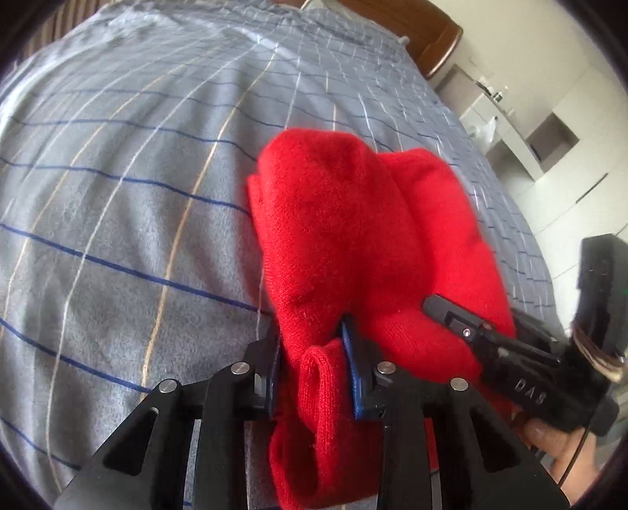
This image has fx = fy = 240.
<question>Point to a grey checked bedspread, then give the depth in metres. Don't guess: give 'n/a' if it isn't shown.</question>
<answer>(117, 195), 0.098 m</answer>
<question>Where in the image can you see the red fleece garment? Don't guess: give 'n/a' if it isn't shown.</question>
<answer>(353, 235)</answer>
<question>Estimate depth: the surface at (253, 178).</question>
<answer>0.134 m</answer>
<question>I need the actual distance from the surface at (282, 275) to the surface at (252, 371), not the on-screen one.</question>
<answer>0.041 m</answer>
